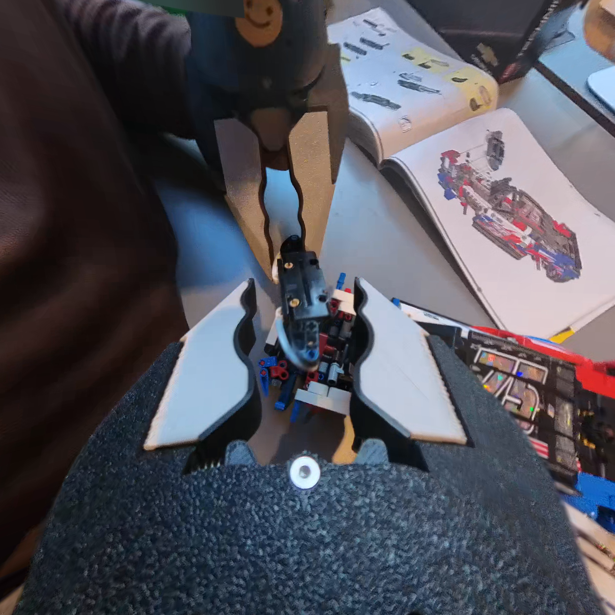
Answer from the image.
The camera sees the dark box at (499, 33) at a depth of thirty-three centimetres.
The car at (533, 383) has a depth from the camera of seventeen centimetres.
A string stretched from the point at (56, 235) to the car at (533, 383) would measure thirty-one centimetres.
